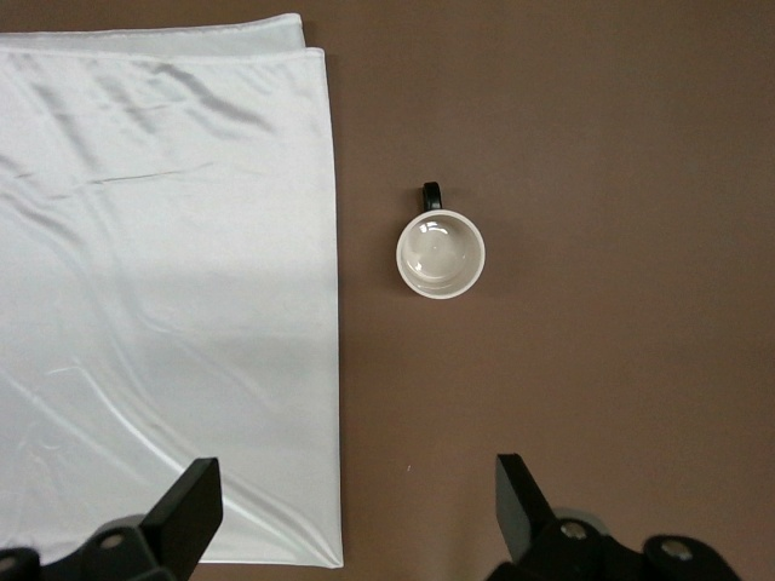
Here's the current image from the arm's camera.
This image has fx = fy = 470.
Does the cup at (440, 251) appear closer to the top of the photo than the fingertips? yes
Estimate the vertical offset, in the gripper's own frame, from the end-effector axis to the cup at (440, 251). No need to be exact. up 6 centimeters
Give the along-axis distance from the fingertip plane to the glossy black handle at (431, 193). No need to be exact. 38 centimeters
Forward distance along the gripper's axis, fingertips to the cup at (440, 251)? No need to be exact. 43 centimeters
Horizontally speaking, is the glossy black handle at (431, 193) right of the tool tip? yes
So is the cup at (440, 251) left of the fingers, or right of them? right
